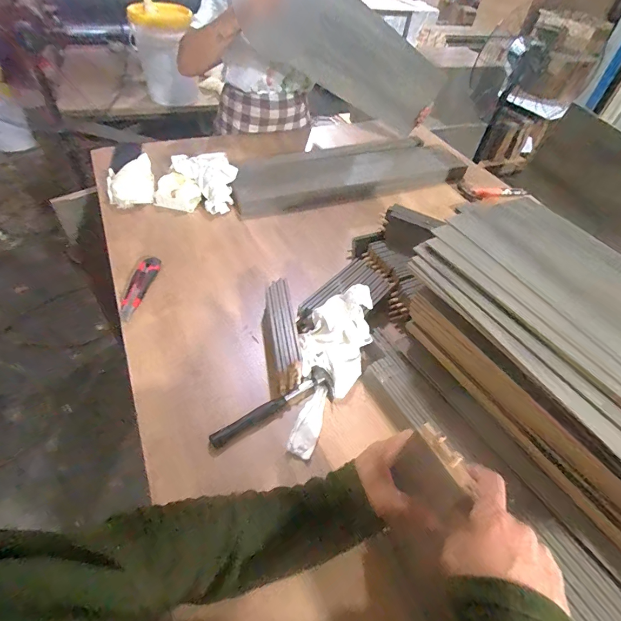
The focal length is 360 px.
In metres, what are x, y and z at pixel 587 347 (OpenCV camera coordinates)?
(0.450, 0.061, 0.593)

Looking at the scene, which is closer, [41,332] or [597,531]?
[597,531]

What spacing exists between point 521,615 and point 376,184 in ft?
3.45

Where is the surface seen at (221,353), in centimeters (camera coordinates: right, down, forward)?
(-17.2, 8.2, 70.0)

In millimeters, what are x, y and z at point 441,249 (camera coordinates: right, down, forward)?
(220, -101, 610)

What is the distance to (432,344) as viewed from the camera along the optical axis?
0.69 metres

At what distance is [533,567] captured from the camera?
0.26 meters

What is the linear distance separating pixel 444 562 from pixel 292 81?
1.30 m

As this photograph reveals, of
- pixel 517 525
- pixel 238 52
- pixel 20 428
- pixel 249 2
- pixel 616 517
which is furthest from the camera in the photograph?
pixel 20 428

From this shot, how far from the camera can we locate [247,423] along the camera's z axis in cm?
59.5

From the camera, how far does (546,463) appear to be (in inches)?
23.94

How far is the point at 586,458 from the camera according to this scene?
0.57m

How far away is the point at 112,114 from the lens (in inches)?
70.97

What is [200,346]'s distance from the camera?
71.5 centimetres

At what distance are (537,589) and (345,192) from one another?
975mm

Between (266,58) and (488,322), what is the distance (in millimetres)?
988

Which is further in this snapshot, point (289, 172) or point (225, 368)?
point (289, 172)

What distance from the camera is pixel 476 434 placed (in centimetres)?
66.6

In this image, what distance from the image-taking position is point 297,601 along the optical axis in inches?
17.61

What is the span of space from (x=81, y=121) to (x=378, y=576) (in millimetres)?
2211

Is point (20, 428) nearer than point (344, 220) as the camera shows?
No

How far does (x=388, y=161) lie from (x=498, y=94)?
1146 mm

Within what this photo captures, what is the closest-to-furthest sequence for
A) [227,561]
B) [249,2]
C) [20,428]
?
[227,561]
[249,2]
[20,428]
